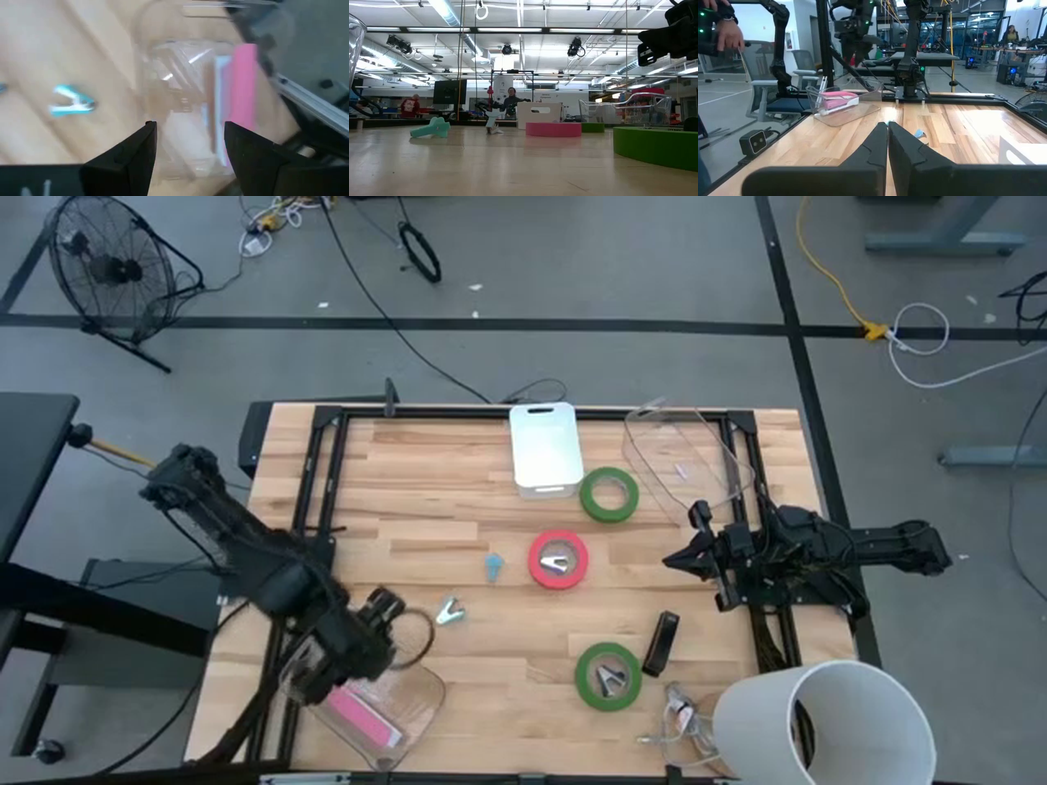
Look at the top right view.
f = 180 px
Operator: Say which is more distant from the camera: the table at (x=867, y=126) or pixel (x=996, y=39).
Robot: Pixel (x=996, y=39)
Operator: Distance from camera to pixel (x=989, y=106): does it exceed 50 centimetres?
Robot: Yes
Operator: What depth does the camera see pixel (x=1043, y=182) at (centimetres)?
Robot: About 3.5 centimetres
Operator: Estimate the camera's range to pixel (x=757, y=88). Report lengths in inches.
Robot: About 58.3 inches
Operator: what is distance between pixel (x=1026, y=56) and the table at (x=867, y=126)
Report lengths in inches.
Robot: About 200.5 inches
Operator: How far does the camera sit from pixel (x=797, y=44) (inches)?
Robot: About 197.5 inches
